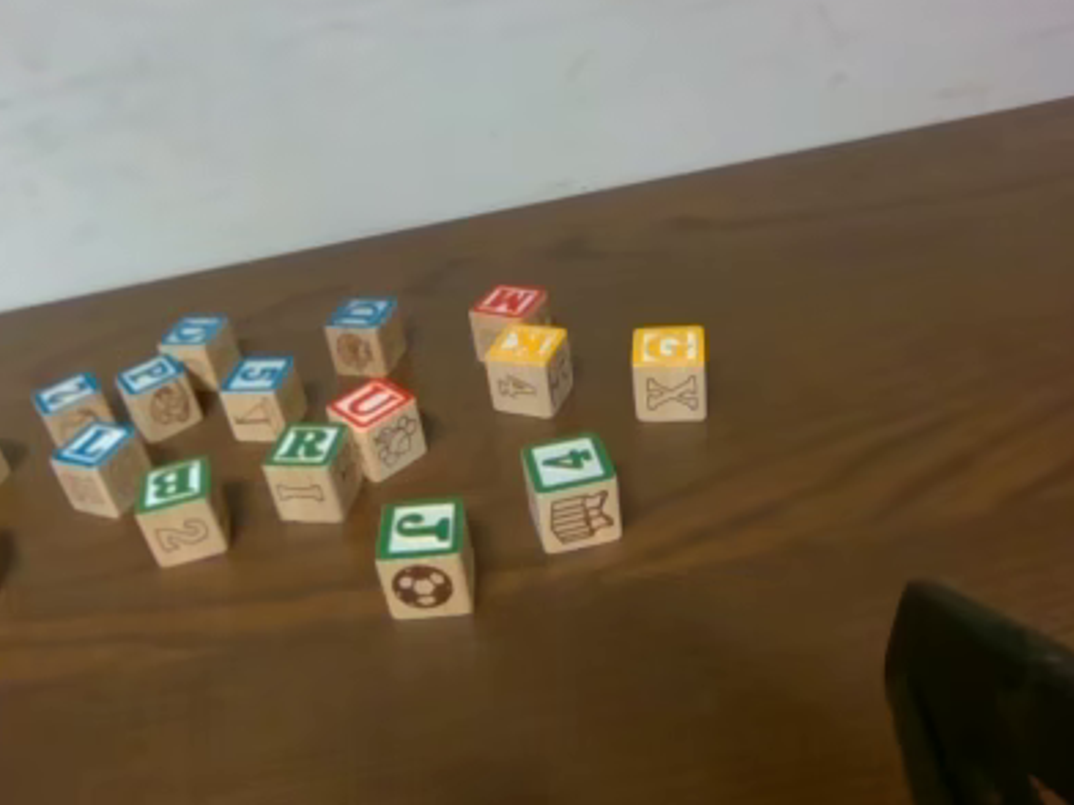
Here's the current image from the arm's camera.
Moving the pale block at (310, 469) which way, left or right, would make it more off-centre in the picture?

left

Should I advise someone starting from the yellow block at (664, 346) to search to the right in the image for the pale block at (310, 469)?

no

